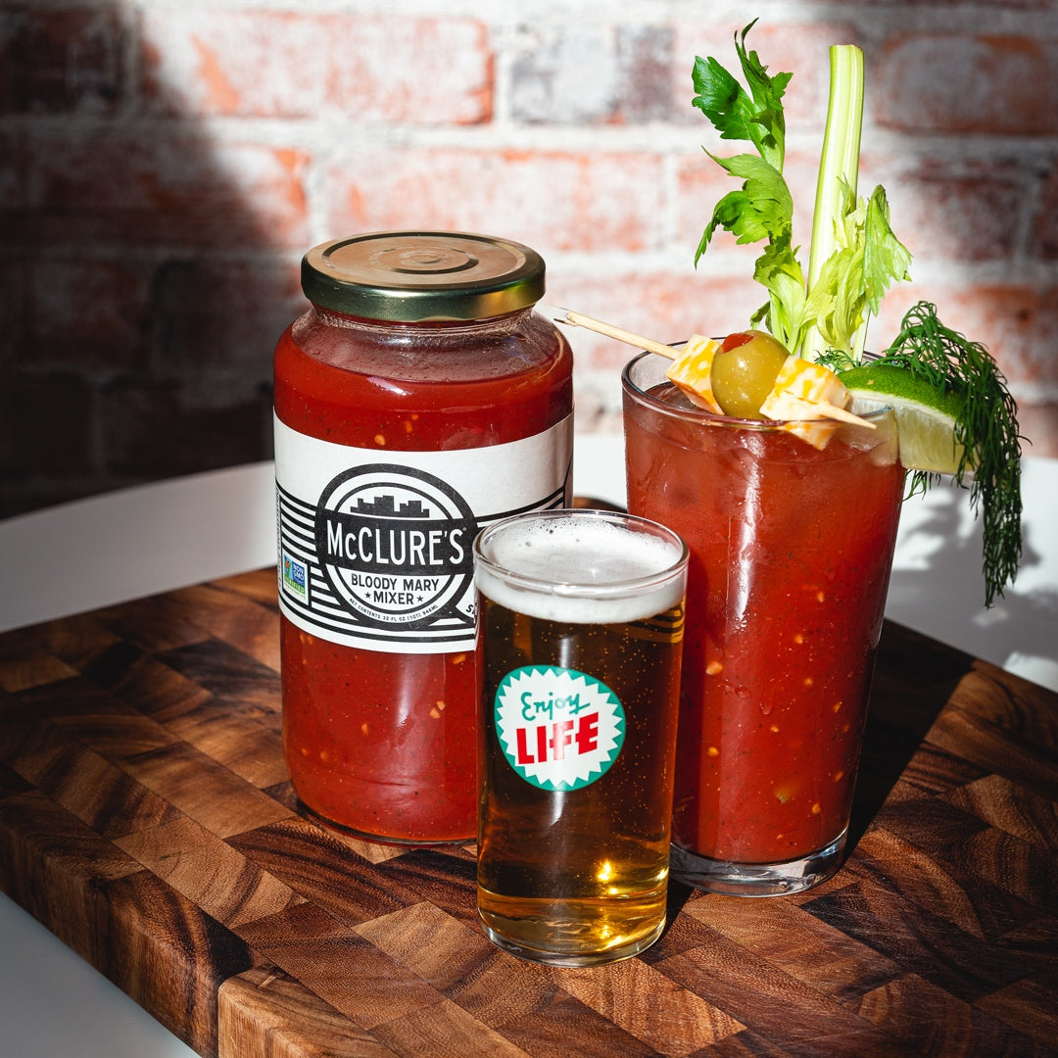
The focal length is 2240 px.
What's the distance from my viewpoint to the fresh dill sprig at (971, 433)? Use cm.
65.4 centimeters
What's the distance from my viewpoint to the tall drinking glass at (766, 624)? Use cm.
67.2 centimeters
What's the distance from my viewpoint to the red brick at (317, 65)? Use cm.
123.9 centimeters
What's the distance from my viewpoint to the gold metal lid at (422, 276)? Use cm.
67.9 centimeters
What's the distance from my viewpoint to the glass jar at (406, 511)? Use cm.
67.8 centimeters
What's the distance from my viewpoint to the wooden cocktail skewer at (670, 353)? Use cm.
68.0 centimeters
